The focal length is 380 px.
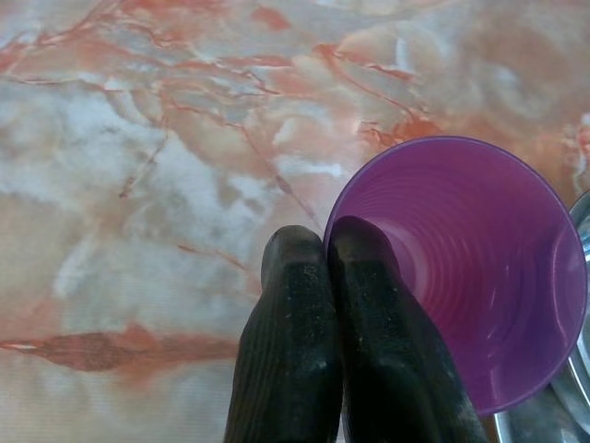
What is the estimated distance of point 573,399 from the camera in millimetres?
170

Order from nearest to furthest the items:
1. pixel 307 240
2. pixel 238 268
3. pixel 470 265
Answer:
1. pixel 307 240
2. pixel 470 265
3. pixel 238 268

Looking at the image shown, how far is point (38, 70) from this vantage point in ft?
0.709

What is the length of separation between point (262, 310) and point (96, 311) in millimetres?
134

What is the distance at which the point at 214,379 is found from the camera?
6.37 inches

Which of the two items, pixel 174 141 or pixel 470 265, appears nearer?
pixel 470 265

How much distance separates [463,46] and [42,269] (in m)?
0.294

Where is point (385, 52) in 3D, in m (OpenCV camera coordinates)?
(0.062, -0.116, 0.253)

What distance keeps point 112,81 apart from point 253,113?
8.5 centimetres

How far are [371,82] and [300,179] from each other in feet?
0.291

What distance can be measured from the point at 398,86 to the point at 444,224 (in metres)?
0.132

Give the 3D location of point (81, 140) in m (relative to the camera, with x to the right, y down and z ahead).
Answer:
(-0.116, -0.044, 0.201)

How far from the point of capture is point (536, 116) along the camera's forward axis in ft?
0.801

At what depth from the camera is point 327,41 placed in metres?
0.252

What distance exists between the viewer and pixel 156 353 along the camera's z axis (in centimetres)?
16.4

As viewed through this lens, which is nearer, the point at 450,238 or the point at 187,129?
the point at 450,238

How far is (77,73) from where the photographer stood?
21.8cm

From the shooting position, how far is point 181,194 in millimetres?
195

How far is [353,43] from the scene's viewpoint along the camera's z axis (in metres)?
0.253

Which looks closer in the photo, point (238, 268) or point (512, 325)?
point (512, 325)

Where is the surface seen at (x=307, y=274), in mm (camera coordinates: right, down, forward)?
(2, 10, 71)

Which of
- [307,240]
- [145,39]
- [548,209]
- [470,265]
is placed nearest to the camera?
[307,240]

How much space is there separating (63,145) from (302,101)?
136mm
